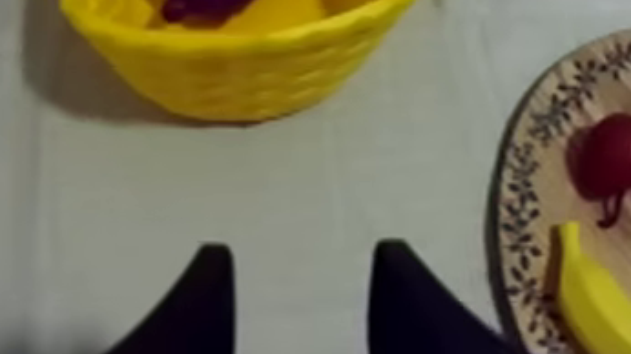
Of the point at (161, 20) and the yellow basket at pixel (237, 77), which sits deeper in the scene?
the point at (161, 20)
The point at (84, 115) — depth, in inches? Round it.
16 inches
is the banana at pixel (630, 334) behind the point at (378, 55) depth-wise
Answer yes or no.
no
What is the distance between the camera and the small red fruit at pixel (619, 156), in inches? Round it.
15 inches
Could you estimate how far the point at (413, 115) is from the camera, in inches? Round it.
17 inches
